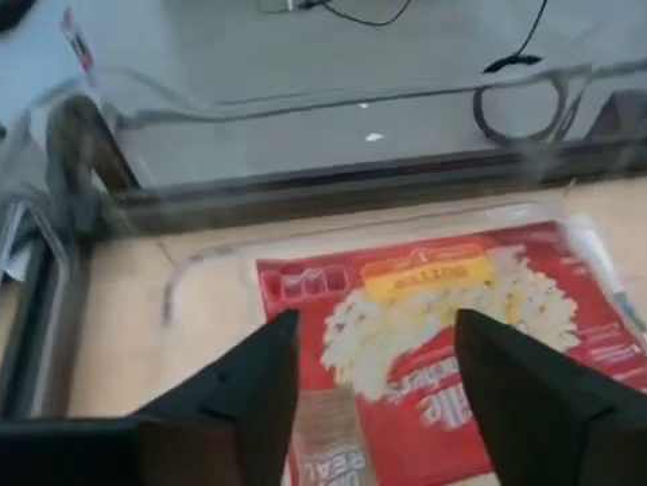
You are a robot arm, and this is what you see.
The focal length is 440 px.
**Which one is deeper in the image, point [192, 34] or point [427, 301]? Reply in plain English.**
Of point [427, 301] and point [192, 34], the one with the larger depth is point [192, 34].

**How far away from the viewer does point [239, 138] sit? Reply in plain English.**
The camera sees point [239, 138] at a depth of 152.6 cm.

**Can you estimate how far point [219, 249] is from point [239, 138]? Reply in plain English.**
As the crow flies, point [239, 138] to point [219, 249] is 135.8 cm.

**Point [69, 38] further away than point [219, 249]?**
Yes.

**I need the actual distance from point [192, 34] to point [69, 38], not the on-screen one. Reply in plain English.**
The Euclidean distance from point [192, 34] to point [69, 38] measures 73.4 cm.

